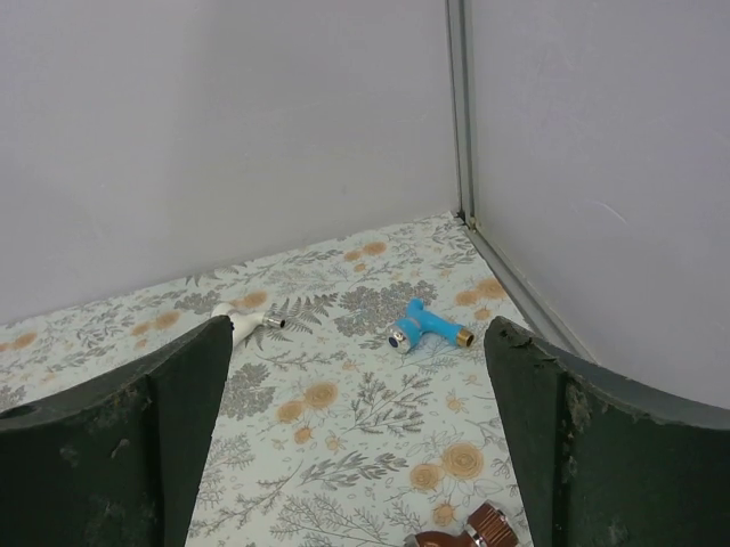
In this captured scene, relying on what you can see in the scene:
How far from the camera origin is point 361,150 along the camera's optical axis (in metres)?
0.740

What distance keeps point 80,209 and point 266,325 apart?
14.40 inches

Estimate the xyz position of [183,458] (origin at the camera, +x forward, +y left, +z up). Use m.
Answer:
(0.109, 0.044, -0.045)

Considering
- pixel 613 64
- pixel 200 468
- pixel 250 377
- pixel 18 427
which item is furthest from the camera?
pixel 250 377

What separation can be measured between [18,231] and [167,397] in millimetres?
800

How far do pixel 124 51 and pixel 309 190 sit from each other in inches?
12.80

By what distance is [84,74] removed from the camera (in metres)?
0.605

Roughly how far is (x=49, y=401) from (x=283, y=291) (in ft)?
2.078

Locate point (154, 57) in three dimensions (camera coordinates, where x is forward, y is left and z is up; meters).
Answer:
(0.608, 0.287, 0.299)

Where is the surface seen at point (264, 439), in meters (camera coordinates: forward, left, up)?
(0.501, 0.111, -0.185)

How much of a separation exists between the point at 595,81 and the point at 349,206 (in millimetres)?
458

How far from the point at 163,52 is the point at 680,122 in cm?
61.2

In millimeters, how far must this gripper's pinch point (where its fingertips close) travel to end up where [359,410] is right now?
383

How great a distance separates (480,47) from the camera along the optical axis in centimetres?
62.2

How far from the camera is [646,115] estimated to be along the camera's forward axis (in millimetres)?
358

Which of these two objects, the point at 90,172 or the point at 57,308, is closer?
the point at 90,172

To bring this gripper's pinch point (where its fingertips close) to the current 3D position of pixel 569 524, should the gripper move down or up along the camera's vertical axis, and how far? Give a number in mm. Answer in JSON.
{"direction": "down", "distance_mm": 34}

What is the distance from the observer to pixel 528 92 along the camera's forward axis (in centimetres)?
52.8

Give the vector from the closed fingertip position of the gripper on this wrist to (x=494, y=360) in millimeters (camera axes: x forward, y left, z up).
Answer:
(-9, -43, -9)

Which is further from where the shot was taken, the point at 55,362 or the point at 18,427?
the point at 55,362

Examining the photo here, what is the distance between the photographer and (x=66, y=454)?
67 mm

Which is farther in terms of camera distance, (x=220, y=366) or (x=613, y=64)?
(x=613, y=64)

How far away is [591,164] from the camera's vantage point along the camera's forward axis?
0.446 metres

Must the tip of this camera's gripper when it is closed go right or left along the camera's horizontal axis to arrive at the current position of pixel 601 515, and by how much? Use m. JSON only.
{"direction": "right", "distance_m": 0.045}

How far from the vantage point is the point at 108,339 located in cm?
70.2

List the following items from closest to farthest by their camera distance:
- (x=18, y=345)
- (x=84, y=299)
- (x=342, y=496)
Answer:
(x=342, y=496), (x=18, y=345), (x=84, y=299)

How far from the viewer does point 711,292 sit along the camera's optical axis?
34.0 centimetres
